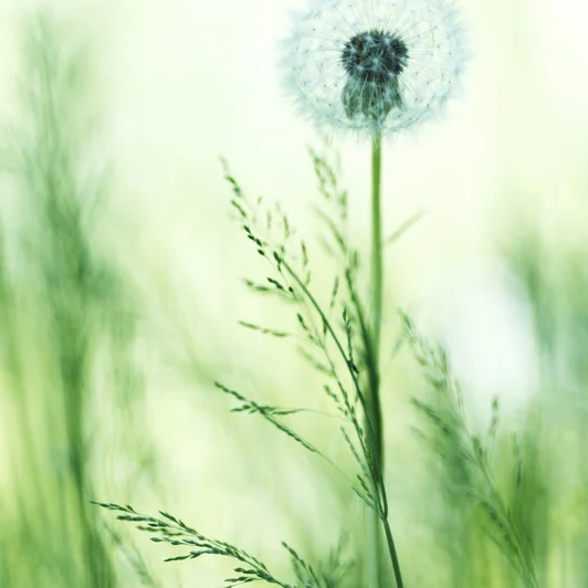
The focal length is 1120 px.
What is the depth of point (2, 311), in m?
0.332
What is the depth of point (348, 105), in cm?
26.0
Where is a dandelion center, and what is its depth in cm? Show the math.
Position in the image: (373, 74)
Edge pixels: (367, 118), (378, 30)
Span in pixels = √((378 - 367)² + (118 - 30)²) = 89 px
Actual span ≈ 2.1 cm
Depth = focal length · actual span / span in pixels = 1120 · 2.1 / 89 = 26.4 cm
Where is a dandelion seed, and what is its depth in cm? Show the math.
Position in the image: (375, 54)
Edge pixels: (284, 76), (461, 32)
Span in pixels = √((461 - 284)² + (76 - 32)²) = 182 px
Actual span ≈ 4.4 cm
Depth = focal length · actual span / span in pixels = 1120 · 4.4 / 182 = 27.1 cm
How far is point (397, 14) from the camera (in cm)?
27.4
